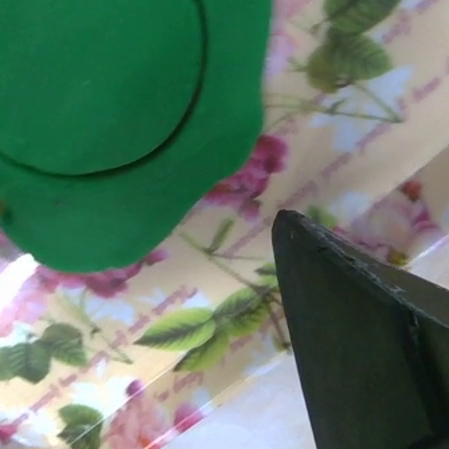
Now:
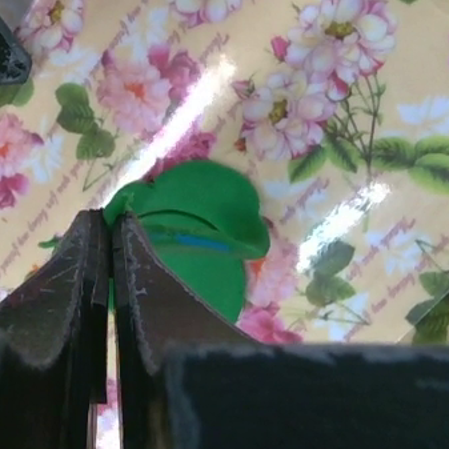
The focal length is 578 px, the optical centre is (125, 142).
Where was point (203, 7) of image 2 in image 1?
out of view
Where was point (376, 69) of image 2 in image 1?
out of view
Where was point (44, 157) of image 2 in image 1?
out of view
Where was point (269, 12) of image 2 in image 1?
out of view
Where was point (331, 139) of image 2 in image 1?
out of view
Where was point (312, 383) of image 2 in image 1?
on the gripper
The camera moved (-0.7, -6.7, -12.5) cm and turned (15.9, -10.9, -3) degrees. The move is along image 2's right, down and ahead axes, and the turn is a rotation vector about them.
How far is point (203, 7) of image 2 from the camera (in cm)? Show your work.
In image 1: out of view, so can't triangulate
Depth ≈ 23.6 cm
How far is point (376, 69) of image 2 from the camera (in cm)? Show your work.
In image 1: out of view, so can't triangulate
Depth ≈ 22.1 cm
